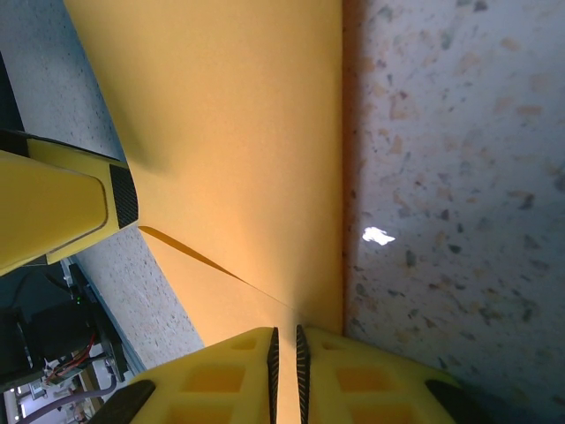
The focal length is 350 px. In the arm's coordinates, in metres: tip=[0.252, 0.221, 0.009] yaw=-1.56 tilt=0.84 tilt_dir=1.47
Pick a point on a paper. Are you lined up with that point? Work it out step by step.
Paper: pixel (222, 90)
Where the gripper would land if lowered vertically: (297, 338)
Error right in the image ~ -0.020 m
Error up in the image ~ 0.064 m
Image right, in the arm's axes = (cos(yaw), sin(yaw)) = (cos(-1.56), sin(-1.56)) = (0.011, -1.000)
Image up, in the arm's axes = (-sin(yaw), cos(yaw)) = (1.000, 0.011)
Move = error right * image right + error up * image up = -0.020 * (0.011, -1.000) + 0.064 * (1.000, 0.011) = (0.064, 0.021) m
Target = tip + move = (0.252, 0.221) + (0.064, 0.021) = (0.316, 0.242) m
Distance to move = sqrt(0.064**2 + 0.021**2) = 0.067 m
Lined up (within 0.02 m)? 0.067 >= 0.02, so no
